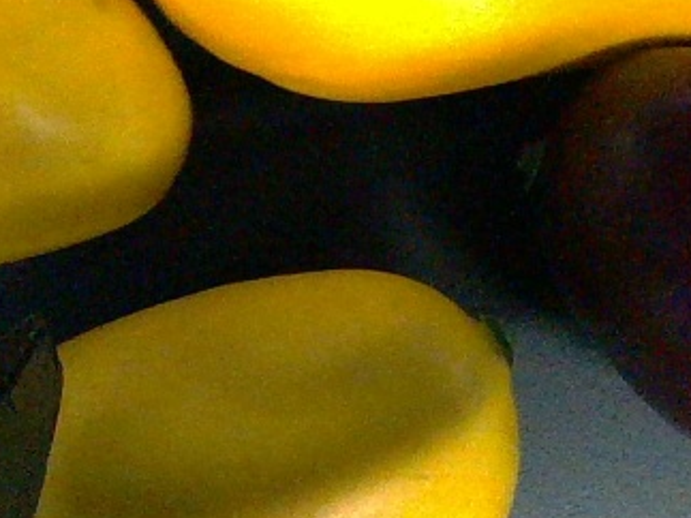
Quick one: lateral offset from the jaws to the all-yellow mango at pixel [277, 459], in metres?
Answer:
0.013 metres left.
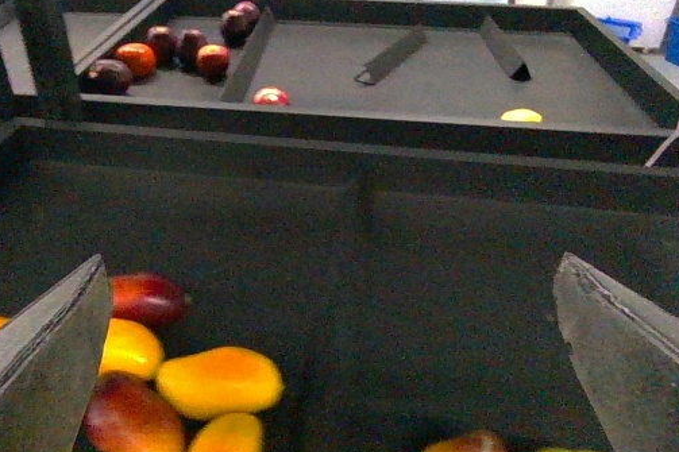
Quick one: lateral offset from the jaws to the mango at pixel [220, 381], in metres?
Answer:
0.061 metres left.
